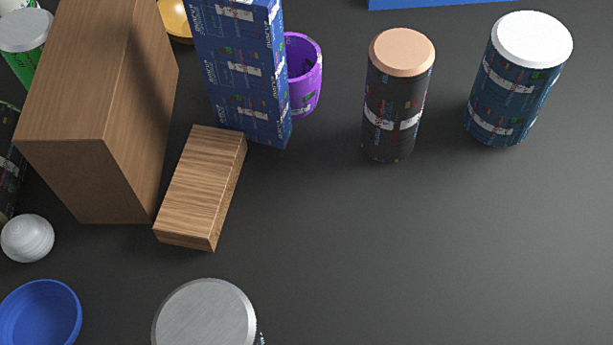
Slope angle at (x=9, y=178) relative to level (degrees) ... 78°
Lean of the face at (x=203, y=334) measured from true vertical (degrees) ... 90°
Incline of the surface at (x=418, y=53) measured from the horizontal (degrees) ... 0°
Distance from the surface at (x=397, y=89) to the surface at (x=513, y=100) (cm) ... 11.5 cm
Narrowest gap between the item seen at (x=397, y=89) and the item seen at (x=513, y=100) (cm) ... 5.5 cm
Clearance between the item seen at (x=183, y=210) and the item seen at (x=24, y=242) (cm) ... 9.0 cm
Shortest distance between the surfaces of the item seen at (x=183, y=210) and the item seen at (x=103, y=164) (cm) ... 1.3 cm
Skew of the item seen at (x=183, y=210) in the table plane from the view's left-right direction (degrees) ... 78°
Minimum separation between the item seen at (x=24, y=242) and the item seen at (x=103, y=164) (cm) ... 2.1 cm
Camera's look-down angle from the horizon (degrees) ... 59°
